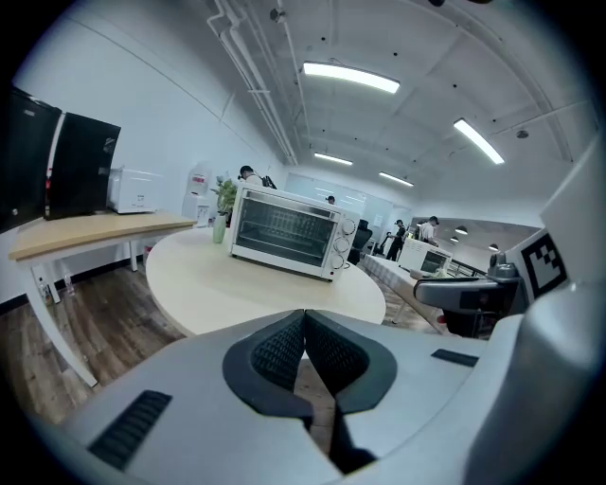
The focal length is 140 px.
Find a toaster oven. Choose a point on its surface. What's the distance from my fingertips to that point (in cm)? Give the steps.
Where the fingertips would meet: pixel (315, 307), depth ≈ 11.0 cm
Toaster oven: pixel (287, 231), depth ≈ 50.3 cm
Ahead = object depth − fingertip depth = 50.3 − 11.0 = 39.3 cm
Right of the fingertips ≈ -7.2 cm
Down from the fingertips ≈ -8.8 cm
Distance = √(ahead² + right² + down²) = √(39.3² + (-7.2)² + (-8.8)²) = 40.9 cm
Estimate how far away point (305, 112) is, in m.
2.848
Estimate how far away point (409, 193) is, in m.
5.566
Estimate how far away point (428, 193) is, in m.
5.172
